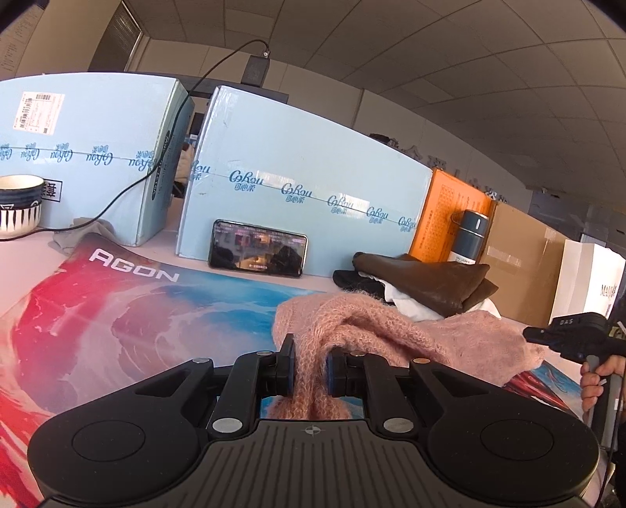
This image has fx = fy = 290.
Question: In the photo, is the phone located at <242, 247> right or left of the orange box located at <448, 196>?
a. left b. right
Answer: a

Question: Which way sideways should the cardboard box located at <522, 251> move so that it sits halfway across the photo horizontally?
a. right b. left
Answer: b

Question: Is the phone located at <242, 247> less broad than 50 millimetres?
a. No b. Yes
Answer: a

